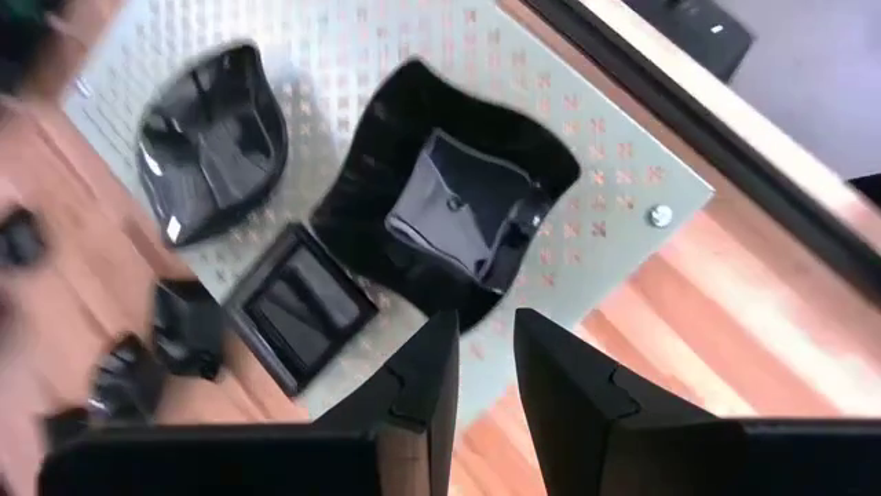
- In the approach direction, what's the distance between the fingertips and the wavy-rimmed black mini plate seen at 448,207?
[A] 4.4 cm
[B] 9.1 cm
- B
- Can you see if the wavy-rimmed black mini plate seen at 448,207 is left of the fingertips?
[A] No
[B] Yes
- B
